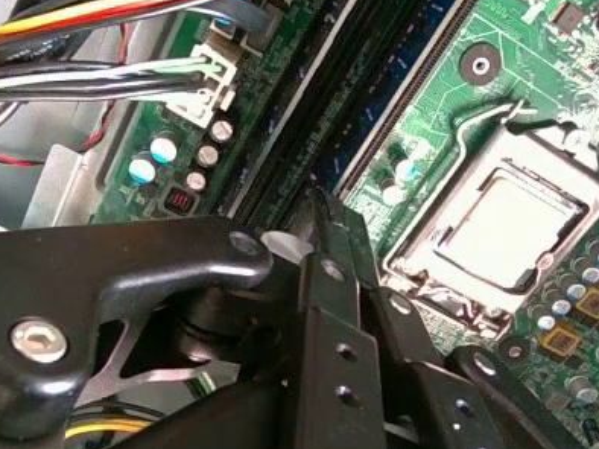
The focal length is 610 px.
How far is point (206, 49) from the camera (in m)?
0.150
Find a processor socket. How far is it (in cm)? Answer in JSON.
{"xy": [505, 218], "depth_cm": 19.1}
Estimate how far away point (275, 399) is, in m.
0.090
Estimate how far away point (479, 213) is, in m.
0.190
